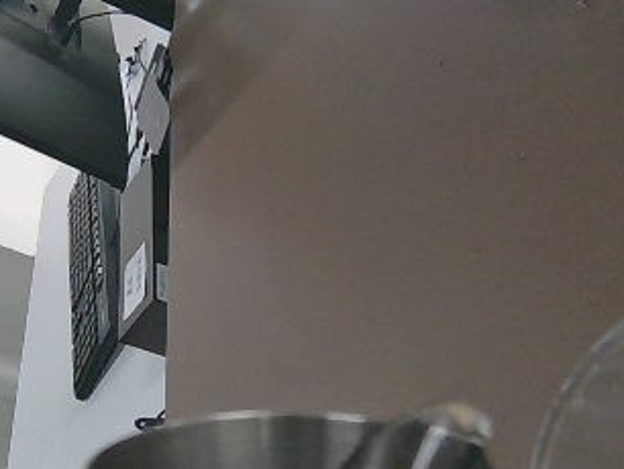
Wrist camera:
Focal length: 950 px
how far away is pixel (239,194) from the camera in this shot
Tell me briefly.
Maybe 778 millimetres.

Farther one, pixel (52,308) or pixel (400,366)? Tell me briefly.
Pixel (52,308) is the more distant one.

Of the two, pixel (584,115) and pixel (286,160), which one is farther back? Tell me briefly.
Pixel (286,160).

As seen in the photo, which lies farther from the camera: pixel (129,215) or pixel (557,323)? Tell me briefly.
Pixel (129,215) is farther.

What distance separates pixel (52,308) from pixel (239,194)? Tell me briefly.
Roughly 789 millimetres.

